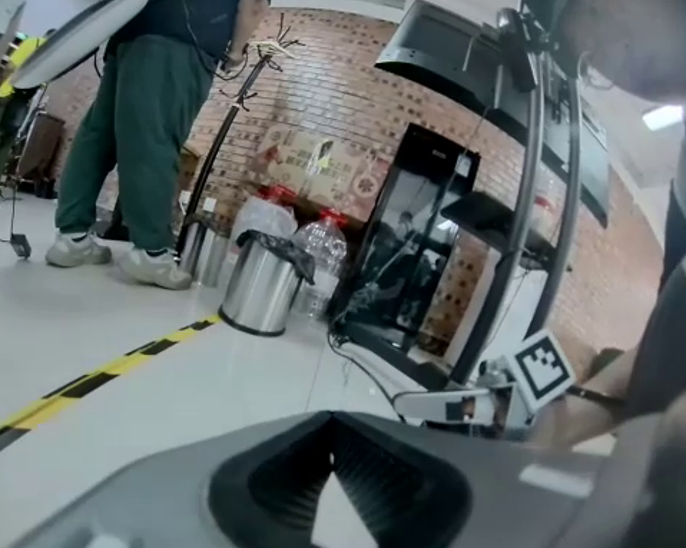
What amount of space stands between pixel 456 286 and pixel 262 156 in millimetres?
1297

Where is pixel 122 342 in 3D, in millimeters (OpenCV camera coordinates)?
(-421, 118, 277)

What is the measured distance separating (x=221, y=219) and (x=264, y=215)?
0.681m

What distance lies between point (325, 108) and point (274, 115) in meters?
0.339

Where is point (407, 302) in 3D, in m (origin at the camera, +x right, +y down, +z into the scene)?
(0.279, 0.119, 0.919)

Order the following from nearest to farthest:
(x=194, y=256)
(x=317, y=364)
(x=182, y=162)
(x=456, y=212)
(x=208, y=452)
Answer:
(x=208, y=452), (x=317, y=364), (x=456, y=212), (x=194, y=256), (x=182, y=162)

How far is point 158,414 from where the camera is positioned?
19.7 centimetres

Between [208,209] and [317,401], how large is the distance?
139.4 cm

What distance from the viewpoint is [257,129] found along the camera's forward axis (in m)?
1.265

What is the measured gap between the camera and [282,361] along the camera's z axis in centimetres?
51.9

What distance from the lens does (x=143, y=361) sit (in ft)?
0.891

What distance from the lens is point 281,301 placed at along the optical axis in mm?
627

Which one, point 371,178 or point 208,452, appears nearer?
point 208,452

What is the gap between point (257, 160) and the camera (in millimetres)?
885

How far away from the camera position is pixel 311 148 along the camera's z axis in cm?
88.1

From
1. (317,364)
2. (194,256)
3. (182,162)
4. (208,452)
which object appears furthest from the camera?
(182,162)

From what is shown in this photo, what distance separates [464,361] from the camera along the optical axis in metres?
0.496

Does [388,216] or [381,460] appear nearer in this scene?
[381,460]

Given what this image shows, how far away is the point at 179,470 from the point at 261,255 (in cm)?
58.3

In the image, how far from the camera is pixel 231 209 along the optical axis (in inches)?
49.85

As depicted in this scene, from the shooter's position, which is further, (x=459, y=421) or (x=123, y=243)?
(x=123, y=243)

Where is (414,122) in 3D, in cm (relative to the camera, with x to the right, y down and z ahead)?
(47.4, -98.8, 127.2)

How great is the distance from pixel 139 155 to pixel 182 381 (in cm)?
63.2
